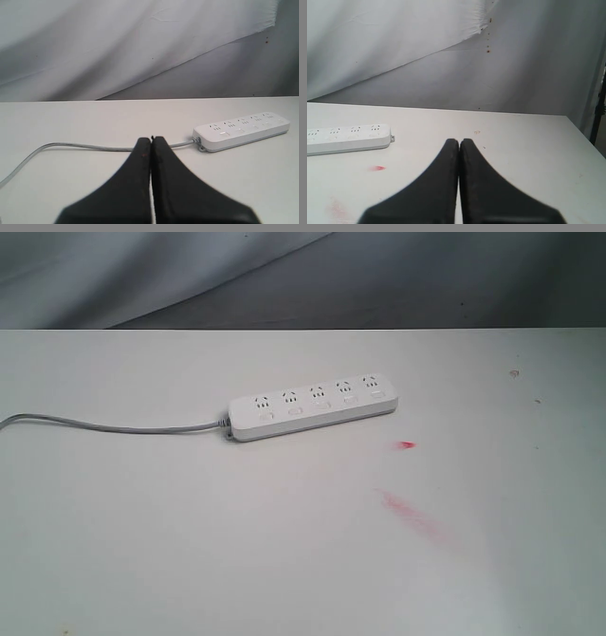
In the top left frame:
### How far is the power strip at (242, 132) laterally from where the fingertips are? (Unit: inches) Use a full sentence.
I need to move sideways to line up with the power strip at (242, 132), and the move is 8.2 inches right.

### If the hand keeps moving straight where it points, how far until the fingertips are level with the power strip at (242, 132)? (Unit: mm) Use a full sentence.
The forward offset of the power strip at (242, 132) from the gripper's fingertips along the gripper's axis is 358 millimeters.

